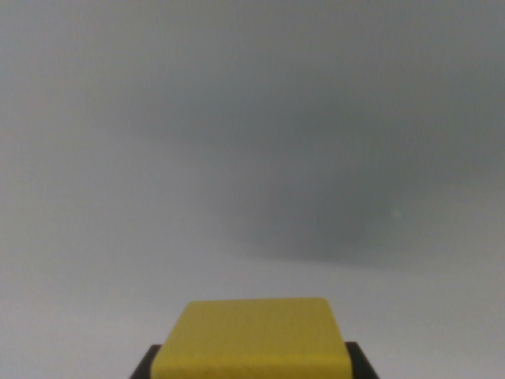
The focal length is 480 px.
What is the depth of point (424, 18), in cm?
21.3
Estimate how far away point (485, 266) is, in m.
0.221
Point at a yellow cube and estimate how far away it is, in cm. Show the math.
Position in the image: (260, 339)
Edges: (168, 338), (342, 338)
Apparent span = 342 - 168 = 174 px
True span: about 4.3 cm
Depth = focal length * true span / apparent span = 480 * 4.3 / 174 = 11.9 cm
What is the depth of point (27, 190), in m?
0.233
